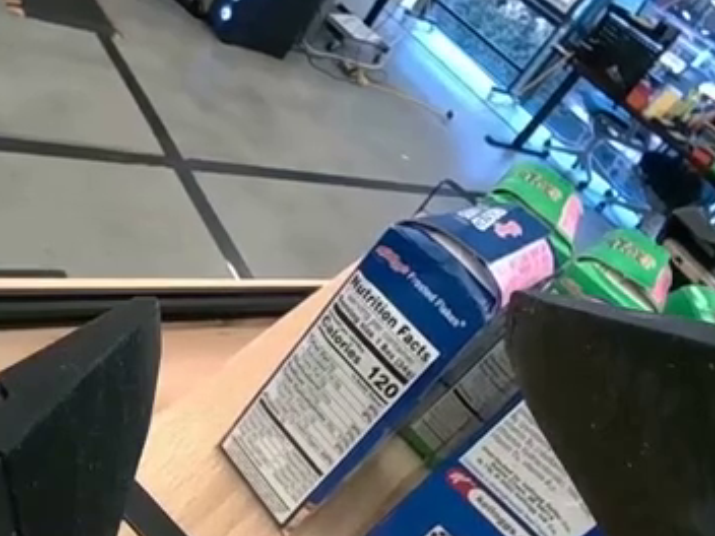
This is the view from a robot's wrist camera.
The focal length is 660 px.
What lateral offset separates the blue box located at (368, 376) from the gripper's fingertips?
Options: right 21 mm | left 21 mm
right 21 mm
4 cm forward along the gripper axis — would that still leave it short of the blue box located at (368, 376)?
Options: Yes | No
Yes
